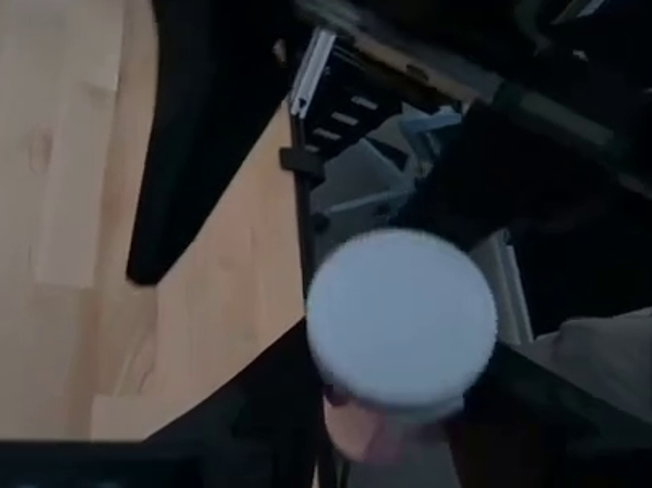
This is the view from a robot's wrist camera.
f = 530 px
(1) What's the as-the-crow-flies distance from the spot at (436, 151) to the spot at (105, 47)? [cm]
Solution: 118.3 cm
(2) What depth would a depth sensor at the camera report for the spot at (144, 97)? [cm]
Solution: 50.2 cm
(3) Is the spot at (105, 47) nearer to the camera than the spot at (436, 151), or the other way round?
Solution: the spot at (105, 47)
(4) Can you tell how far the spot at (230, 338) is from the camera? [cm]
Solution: 46.3 cm
